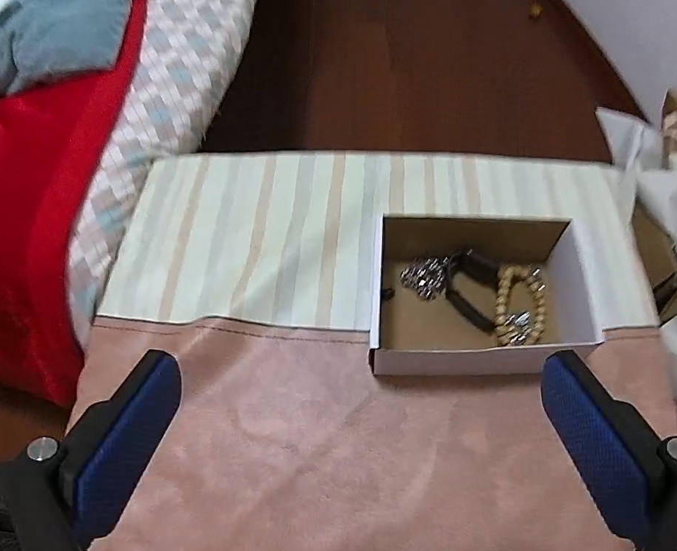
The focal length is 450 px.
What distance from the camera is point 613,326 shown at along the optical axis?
0.383 m

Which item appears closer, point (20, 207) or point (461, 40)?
point (20, 207)

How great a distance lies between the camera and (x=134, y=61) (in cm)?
58.1

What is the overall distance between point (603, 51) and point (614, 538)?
1497 mm

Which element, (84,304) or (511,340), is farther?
(84,304)

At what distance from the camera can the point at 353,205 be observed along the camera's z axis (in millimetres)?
466

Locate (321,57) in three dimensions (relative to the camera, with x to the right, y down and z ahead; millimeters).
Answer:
(-60, -693, 1326)

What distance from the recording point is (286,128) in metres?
1.170

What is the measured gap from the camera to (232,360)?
392mm

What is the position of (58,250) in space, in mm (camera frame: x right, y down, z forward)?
(-292, -18, 405)

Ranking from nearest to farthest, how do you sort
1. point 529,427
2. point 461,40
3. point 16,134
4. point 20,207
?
point 529,427, point 20,207, point 16,134, point 461,40

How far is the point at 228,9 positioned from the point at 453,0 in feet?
3.905

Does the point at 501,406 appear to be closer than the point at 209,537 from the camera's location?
No

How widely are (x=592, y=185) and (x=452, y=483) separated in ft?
1.219

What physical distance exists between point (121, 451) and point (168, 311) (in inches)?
14.18

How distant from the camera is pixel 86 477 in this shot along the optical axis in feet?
0.225

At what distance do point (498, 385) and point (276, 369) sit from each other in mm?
194

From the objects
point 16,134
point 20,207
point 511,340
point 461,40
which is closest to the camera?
point 511,340

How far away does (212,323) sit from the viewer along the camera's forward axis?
39.7cm

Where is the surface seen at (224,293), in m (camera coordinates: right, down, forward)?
(-0.110, 0.019, 0.426)

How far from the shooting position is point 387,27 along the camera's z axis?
1.402 m

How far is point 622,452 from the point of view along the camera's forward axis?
7.1 centimetres

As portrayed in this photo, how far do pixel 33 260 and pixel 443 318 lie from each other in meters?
0.419
